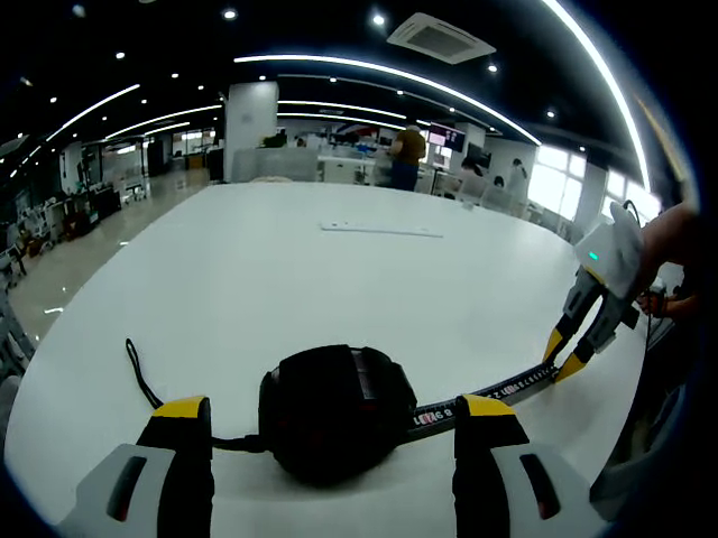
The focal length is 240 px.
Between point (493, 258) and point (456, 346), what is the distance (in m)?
0.360

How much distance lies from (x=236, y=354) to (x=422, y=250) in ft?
1.250

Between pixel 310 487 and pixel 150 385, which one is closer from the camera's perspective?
pixel 310 487

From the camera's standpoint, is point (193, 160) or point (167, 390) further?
point (193, 160)

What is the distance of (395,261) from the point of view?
39.0 cm

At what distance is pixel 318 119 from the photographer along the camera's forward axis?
4898mm

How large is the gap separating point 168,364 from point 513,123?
6174 mm

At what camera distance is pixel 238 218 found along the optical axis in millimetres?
501

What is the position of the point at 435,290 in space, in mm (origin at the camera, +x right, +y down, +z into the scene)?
(133, 8, 327)

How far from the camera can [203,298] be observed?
251mm

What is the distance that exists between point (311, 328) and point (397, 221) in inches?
17.60

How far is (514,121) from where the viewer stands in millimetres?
3267

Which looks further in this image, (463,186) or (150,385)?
(463,186)

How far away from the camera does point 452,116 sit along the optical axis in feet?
14.988

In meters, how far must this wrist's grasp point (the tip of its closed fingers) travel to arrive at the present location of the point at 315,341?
0.113

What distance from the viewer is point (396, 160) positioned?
9.051 ft

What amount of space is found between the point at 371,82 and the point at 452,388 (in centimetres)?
563.7

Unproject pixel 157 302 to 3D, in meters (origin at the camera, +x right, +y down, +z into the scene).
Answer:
(-0.234, 0.021, 0.231)

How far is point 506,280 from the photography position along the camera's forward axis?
0.392 m

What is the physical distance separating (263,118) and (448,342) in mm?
6053

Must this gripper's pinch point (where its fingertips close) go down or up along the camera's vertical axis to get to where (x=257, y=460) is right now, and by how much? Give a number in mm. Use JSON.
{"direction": "down", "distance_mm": 59}

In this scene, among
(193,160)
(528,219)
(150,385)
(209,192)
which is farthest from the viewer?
(193,160)

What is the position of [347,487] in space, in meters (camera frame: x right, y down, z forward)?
(0.002, 0.131, 0.113)

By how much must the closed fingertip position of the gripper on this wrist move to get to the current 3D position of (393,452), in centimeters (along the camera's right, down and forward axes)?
(3.1, 6.1, 2.1)

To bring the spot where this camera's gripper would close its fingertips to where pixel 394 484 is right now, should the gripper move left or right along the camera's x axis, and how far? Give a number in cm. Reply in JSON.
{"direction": "right", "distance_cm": 3.0}

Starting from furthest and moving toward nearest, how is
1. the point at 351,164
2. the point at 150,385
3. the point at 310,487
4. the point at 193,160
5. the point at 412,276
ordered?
the point at 193,160, the point at 351,164, the point at 412,276, the point at 150,385, the point at 310,487

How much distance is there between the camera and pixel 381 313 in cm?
27.0
